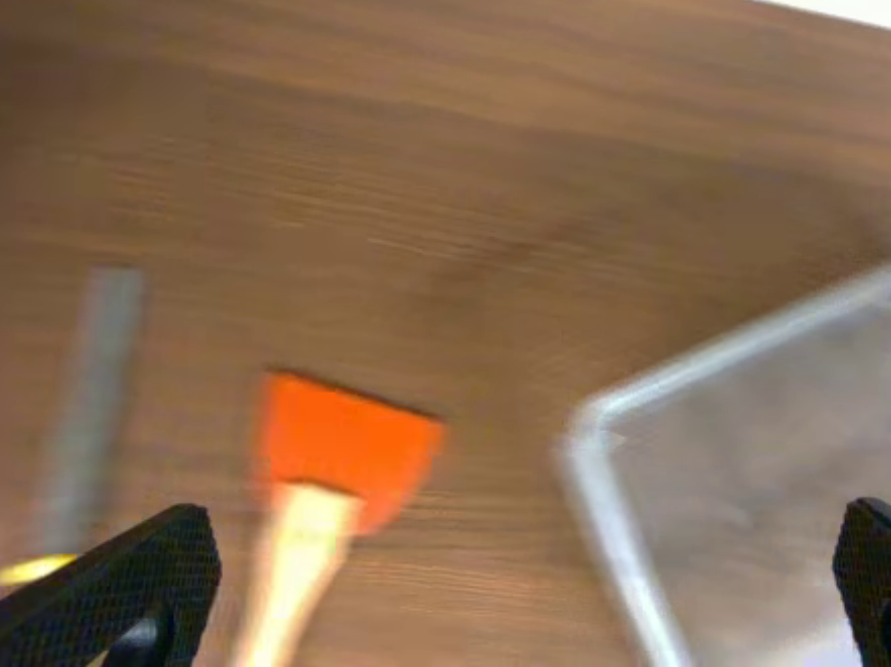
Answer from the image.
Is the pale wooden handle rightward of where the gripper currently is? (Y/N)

N

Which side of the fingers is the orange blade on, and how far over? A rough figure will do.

The lateral offset of the orange blade from the gripper fingertips is 4 inches left.

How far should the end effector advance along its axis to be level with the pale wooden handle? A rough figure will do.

Ignoring sideways offset, the pale wooden handle is ahead of the fingertips along the gripper's axis by 7 inches.

